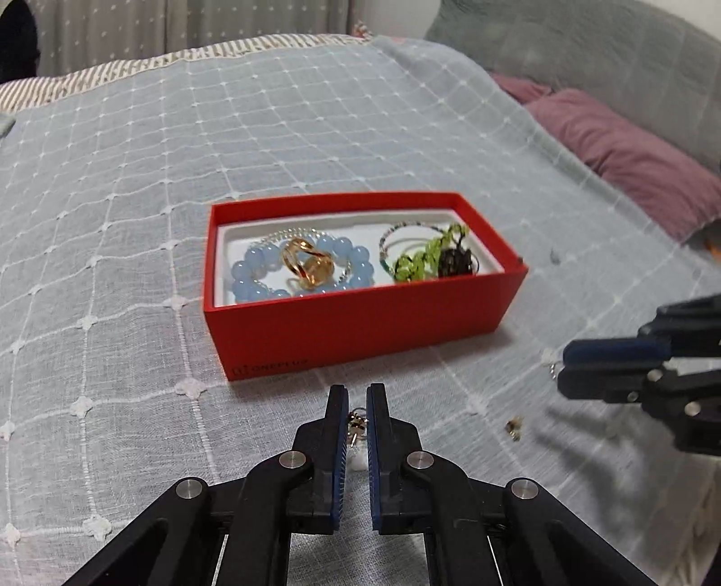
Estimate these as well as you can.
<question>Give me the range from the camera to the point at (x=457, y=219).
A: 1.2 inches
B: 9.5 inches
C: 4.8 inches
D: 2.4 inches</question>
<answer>B</answer>
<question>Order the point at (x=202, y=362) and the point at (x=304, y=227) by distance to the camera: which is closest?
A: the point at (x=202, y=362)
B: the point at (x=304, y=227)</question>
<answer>A</answer>
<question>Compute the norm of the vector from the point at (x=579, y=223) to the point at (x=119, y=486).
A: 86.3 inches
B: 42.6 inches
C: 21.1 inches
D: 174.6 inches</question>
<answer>C</answer>
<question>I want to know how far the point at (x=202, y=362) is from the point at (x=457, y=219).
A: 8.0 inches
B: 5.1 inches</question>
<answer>A</answer>
